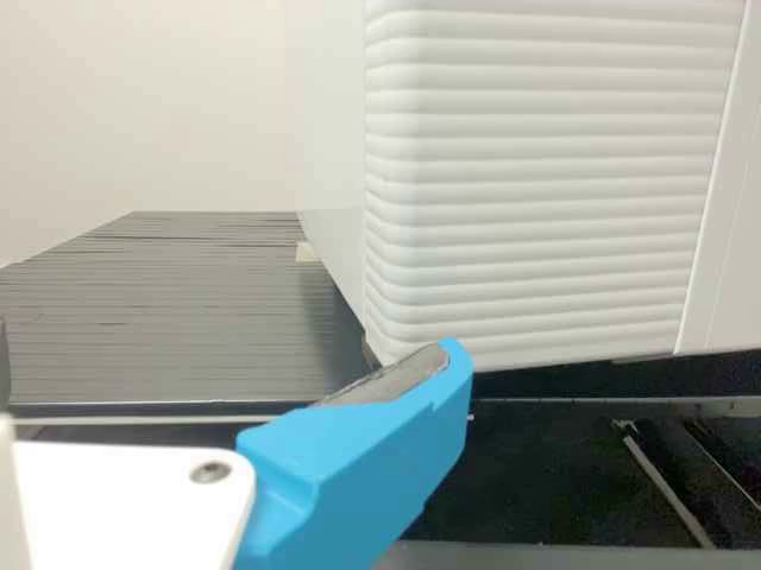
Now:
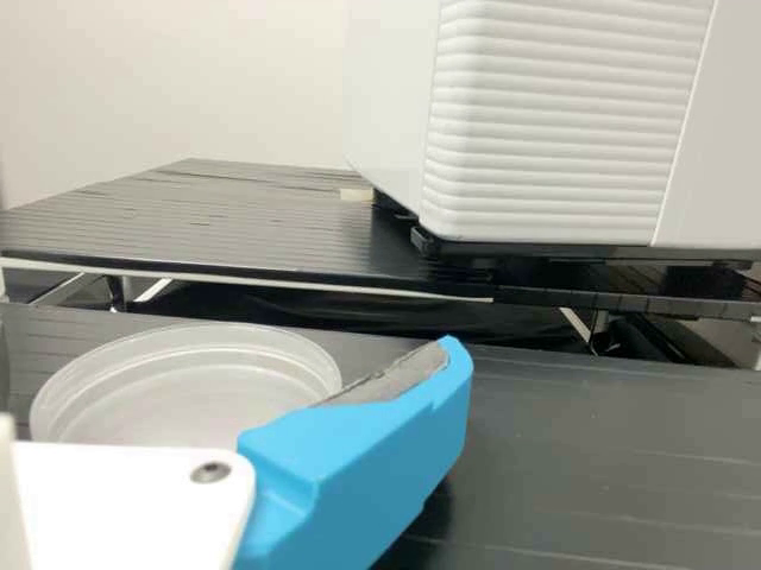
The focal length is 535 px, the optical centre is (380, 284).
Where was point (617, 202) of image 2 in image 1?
[626, 307]
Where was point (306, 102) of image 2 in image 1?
[259, 141]
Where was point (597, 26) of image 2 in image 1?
[582, 86]
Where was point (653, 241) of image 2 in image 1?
[676, 350]
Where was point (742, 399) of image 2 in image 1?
out of view
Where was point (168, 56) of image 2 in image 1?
[102, 103]
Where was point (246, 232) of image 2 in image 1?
[171, 331]
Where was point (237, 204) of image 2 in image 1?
[171, 282]
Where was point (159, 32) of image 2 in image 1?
[91, 78]
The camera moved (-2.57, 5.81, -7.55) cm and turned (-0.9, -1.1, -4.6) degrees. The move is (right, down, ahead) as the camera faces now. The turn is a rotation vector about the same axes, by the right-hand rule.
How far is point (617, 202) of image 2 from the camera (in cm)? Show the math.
In image 1: (626, 307)
Lens distortion: small
Corrected for the turn = (626, 307) rotated by (0.9, 1.1, 4.6) degrees = (636, 319)
Shift in y = 319 - 202 = 117 px
Pixels from centre = 319 - 284 = 35 px
Depth = (focal length × move down - pixels from centre × move ahead) / shift = (535 × 5.81 - 35 × (-7.55)) / 117 = (3108.35 - (-264.25)) / 117 = 3372.6 / 117 = 28.8 cm
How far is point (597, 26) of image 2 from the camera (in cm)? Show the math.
In image 1: (582, 86)
Lens distortion: small
Corrected for the turn = (582, 86) rotated by (0.9, 1.1, 4.6) degrees = (611, 92)
Shift in y = 92 - 26 = 66 px
Pixels from centre = 92 - 284 = -192 px
Depth = (focal length × move down - pixels from centre × move ahead) / shift = (535 × 5.81 - (-192) × (-7.55)) / 66 = (3108.35 - 1449.6) / 66 = 1658.75 / 66 = 25.1 cm
